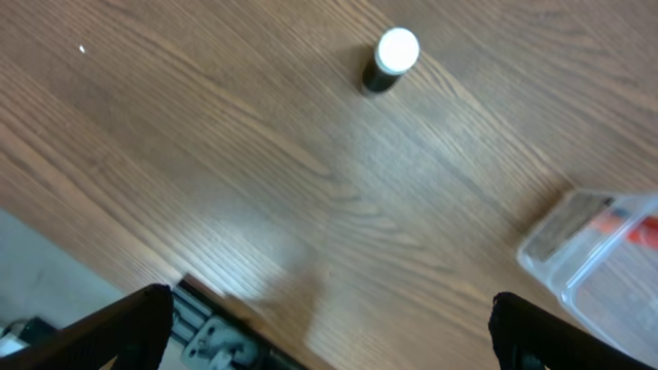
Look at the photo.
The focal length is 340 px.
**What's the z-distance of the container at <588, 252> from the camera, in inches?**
Along the camera's viewing axis, the container at <588, 252> is 11.3 inches out.

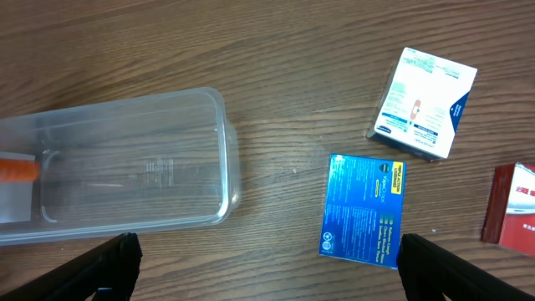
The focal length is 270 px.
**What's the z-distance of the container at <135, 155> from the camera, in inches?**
Along the camera's viewing axis, the container at <135, 155> is 14.8 inches out.

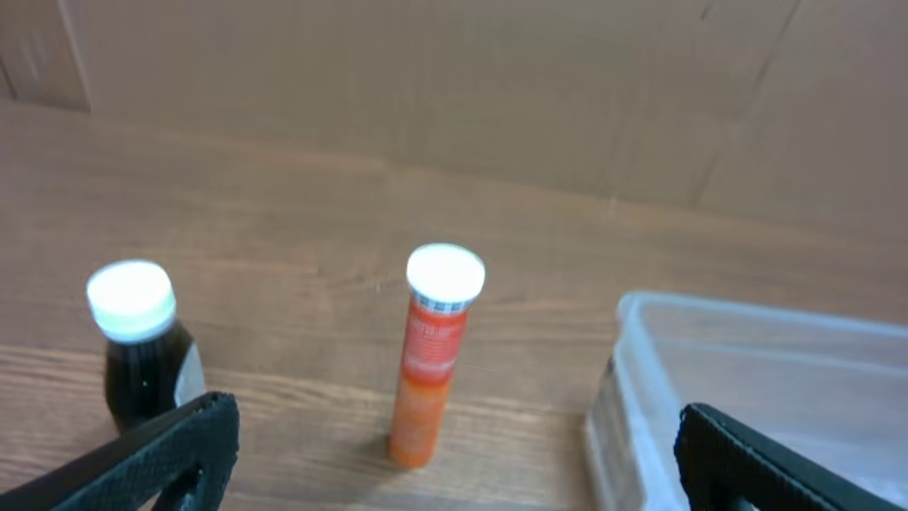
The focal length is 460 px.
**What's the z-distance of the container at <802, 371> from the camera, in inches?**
Along the camera's viewing axis, the container at <802, 371> is 11.8 inches out.

